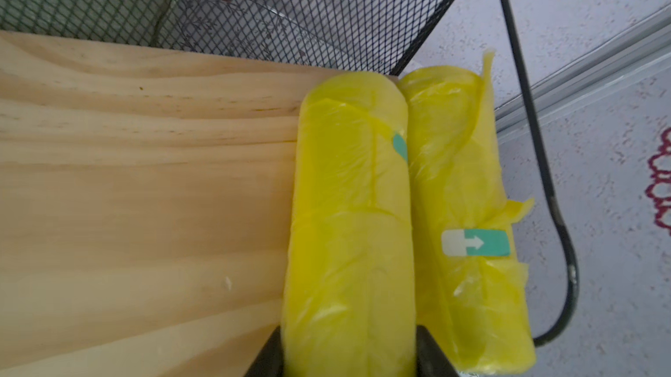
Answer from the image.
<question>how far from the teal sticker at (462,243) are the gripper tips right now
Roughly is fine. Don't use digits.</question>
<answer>fifty-nine millimetres</answer>
